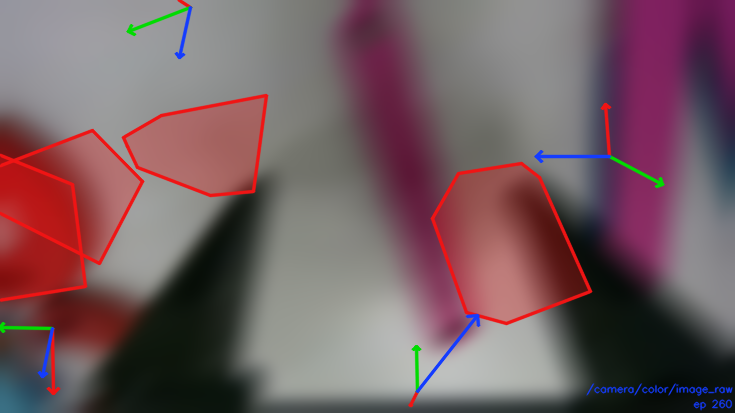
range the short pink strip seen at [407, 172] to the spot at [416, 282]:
0.043 m
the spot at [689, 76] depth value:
0.121 m
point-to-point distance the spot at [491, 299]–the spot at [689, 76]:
0.102 m
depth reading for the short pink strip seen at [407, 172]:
0.124 m
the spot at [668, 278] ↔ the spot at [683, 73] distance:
0.084 m
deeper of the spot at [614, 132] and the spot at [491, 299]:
The spot at [491, 299]
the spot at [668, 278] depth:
0.149 m
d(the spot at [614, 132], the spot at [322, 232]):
0.103 m
